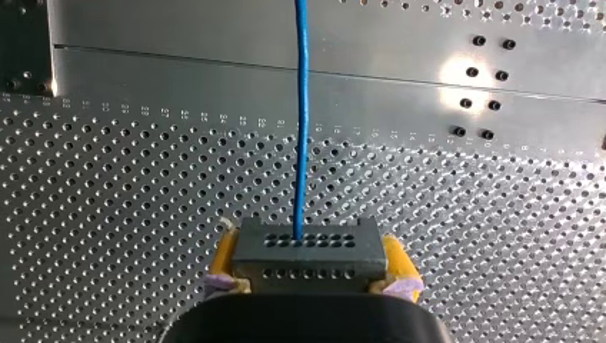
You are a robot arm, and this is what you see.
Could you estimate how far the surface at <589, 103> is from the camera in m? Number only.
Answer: 0.444
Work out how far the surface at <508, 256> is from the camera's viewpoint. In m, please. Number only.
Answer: 0.498
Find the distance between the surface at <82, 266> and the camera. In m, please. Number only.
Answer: 0.496
